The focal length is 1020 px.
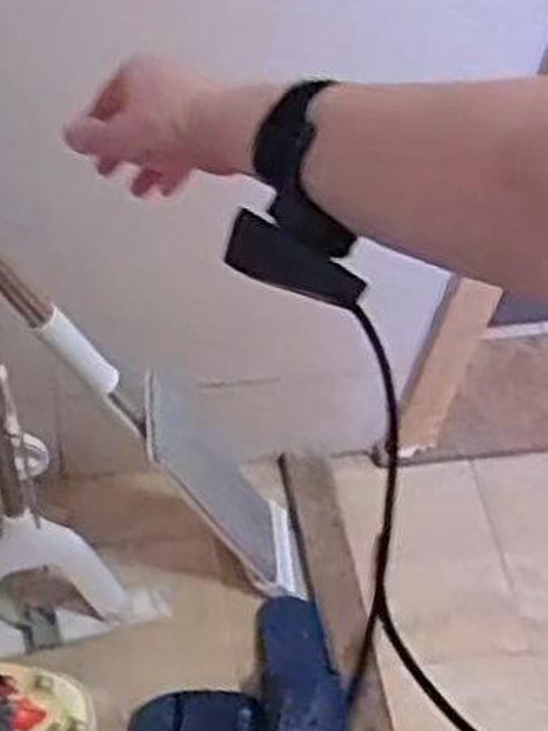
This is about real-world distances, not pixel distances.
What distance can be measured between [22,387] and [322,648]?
0.48m

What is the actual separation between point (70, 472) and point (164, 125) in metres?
0.89

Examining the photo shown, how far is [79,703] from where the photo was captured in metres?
0.97

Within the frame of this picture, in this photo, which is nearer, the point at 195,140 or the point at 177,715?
the point at 195,140

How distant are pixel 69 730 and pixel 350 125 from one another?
71.1 cm

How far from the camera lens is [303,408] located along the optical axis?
1375mm

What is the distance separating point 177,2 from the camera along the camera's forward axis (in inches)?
32.02

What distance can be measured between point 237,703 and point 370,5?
2.652ft

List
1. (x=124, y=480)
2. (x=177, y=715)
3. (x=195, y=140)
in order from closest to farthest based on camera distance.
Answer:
1. (x=195, y=140)
2. (x=177, y=715)
3. (x=124, y=480)

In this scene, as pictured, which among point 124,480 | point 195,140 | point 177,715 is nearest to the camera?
point 195,140

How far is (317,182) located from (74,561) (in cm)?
82.1

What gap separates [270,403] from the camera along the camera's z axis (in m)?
1.35

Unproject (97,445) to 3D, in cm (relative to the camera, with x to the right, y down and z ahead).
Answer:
(-23.2, 10.5, 132.9)

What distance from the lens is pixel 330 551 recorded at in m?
1.37

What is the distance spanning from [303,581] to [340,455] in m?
0.20

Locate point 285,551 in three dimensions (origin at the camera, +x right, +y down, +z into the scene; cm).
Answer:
(1.4, 24.7, 136.6)

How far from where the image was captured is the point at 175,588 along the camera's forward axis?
4.293 ft

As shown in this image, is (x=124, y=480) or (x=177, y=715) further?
(x=124, y=480)

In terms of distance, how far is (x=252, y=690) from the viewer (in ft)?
4.17

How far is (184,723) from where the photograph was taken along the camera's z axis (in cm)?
121.4

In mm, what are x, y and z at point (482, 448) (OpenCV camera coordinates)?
(291, 117, 1484)

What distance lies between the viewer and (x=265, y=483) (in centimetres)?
139.4
